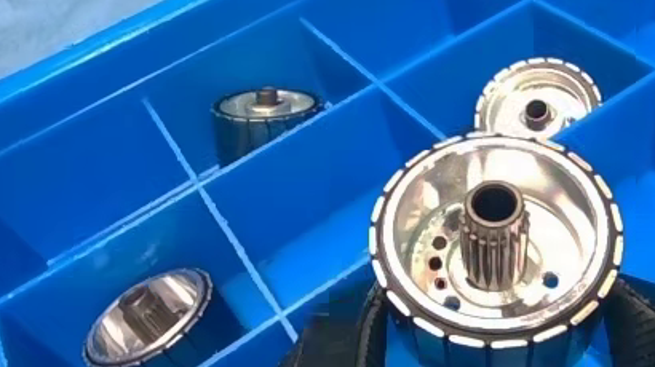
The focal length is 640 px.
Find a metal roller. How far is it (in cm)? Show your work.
Location: (494, 264)
Edge pixels: (369, 245), (614, 280)
Size in pixels = √((614 - 369)² + (280 - 245)²) = 247 px
True size ≈ 3.5 cm
Distance from the camera = focal length × true size / size in pixels = 640 × 3.5 / 247 = 9.1 cm
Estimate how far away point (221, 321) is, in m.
0.161
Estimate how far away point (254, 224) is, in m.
0.179
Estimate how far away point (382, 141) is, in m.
0.188
